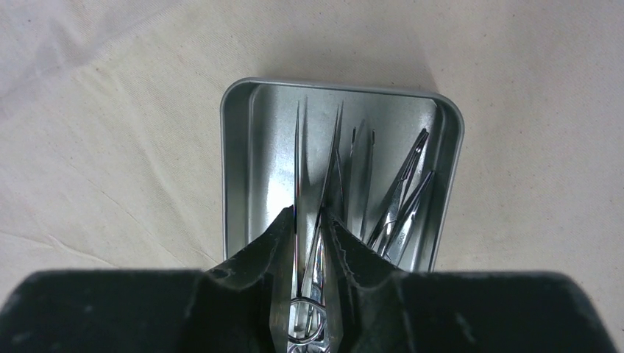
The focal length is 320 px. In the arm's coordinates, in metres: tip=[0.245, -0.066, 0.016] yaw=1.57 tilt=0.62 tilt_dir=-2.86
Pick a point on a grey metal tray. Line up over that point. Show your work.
Grey metal tray: pixel (260, 101)
Where the gripper would land: (310, 207)
Error right in the picture: about -0.021 m
Error up in the picture: about 0.051 m
Picture right, in the arm's axes = (cos(yaw), sin(yaw)) = (cos(1.57), sin(1.57)) = (0.001, 1.000)
Picture up, in the arm's axes = (-sin(yaw), cos(yaw)) = (-1.000, 0.001)
Move = error right * picture right + error up * picture up = -0.021 * (0.001, 1.000) + 0.051 * (-1.000, 0.001) = (-0.051, -0.021) m
Target = tip + move = (0.245, -0.066) + (-0.051, -0.021) = (0.194, -0.087) m
Distance to move = sqrt((-0.051)^2 + (-0.021)^2) = 0.055 m
Already lined up (within 0.02 m)? 0.055 >= 0.02, so no
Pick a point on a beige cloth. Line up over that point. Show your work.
Beige cloth: pixel (120, 68)
Where the gripper would land: (310, 207)
Error right in the picture: about -0.091 m
Error up in the picture: about 0.066 m
Picture right, in the arm's axes = (cos(yaw), sin(yaw)) = (cos(1.57), sin(1.57)) = (0.001, 1.000)
Picture up, in the arm's axes = (-sin(yaw), cos(yaw)) = (-1.000, 0.001)
Move = error right * picture right + error up * picture up = -0.091 * (0.001, 1.000) + 0.066 * (-1.000, 0.001) = (-0.066, -0.091) m
Target = tip + move = (0.245, -0.066) + (-0.066, -0.091) = (0.179, -0.157) m
Distance to move = sqrt((-0.066)^2 + (-0.091)^2) = 0.112 m
Already lined up (within 0.02 m)? 0.112 >= 0.02, so no
